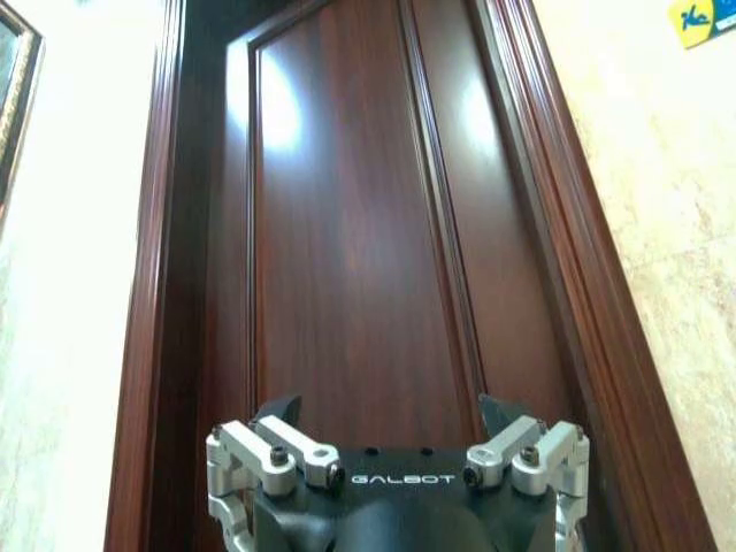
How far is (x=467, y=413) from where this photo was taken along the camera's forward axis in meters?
0.458

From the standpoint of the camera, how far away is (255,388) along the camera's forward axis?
579 millimetres

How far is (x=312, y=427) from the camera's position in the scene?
0.525 m
